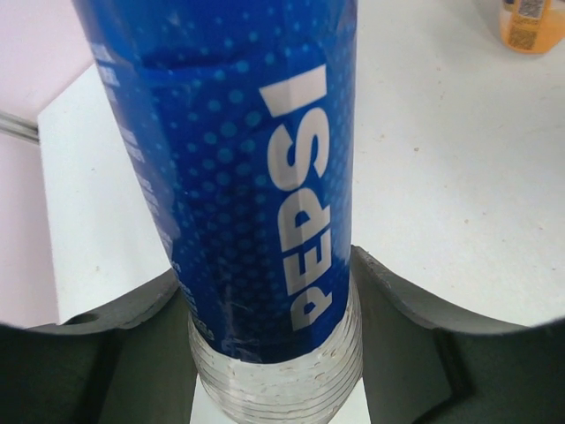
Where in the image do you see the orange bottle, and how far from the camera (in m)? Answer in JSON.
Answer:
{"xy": [531, 21], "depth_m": 0.269}

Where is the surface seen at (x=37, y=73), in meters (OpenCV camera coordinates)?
(-0.451, -0.256, 0.621)

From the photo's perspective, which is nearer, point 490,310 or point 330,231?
point 330,231

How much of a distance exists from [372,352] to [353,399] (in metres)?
0.259

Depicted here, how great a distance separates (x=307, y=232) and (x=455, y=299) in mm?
288

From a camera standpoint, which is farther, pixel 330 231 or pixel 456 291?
pixel 456 291

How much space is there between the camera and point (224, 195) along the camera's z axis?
0.060 metres

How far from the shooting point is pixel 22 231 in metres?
0.624

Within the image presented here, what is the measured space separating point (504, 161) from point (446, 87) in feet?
0.307

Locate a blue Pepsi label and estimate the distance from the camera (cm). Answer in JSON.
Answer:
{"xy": [239, 177], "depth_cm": 5.9}

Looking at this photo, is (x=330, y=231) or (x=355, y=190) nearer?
(x=330, y=231)

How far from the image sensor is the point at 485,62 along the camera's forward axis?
32.8 centimetres

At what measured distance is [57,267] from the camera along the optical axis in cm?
58.0

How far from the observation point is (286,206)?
64 millimetres

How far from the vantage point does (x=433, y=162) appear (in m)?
0.335

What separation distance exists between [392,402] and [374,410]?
2.4 centimetres

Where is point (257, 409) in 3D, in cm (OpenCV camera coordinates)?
(-0.8, 5.7, 10.1)

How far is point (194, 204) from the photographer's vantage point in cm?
6.2

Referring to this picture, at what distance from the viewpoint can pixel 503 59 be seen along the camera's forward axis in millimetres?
321
